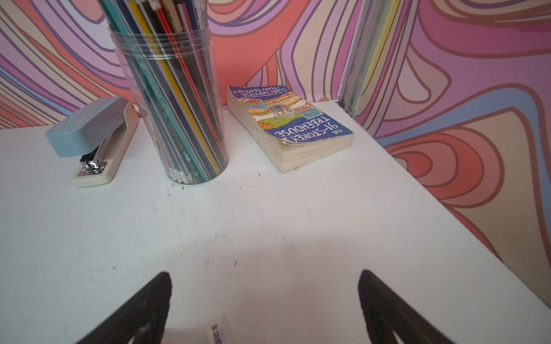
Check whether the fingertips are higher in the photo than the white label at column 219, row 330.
yes

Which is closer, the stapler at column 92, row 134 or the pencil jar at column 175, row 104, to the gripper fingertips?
the pencil jar

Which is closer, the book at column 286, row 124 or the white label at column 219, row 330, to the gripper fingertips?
the white label

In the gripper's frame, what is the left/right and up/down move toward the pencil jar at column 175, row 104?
85 mm to the left and 60 mm up

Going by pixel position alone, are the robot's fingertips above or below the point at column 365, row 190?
below

